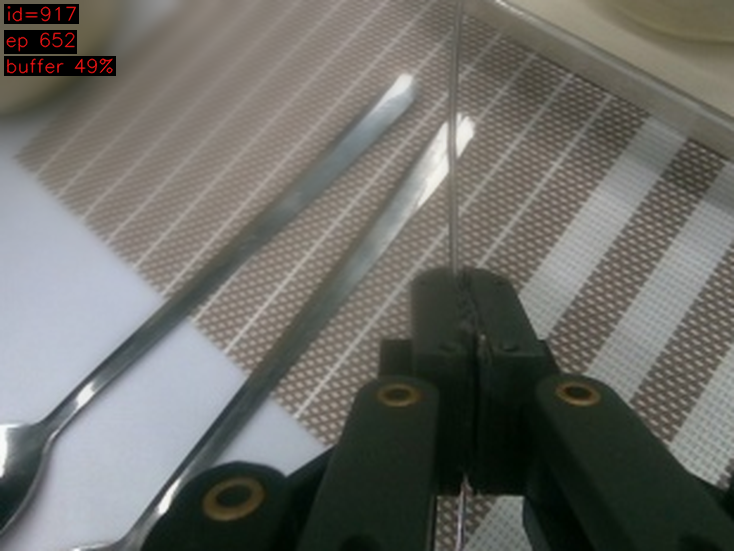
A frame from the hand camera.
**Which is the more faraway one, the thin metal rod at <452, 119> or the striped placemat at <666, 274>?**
The thin metal rod.

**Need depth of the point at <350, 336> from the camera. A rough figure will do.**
13 cm.

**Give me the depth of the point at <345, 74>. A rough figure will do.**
16 cm.

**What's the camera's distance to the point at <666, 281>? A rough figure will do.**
12 cm.

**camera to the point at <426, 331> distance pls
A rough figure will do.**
8 cm.

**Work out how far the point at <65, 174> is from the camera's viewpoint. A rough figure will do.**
16 cm.

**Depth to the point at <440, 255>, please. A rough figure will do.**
13 cm.

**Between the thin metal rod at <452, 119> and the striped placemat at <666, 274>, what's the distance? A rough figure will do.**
7 cm.

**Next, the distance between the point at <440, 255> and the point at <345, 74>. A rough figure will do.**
7 cm.

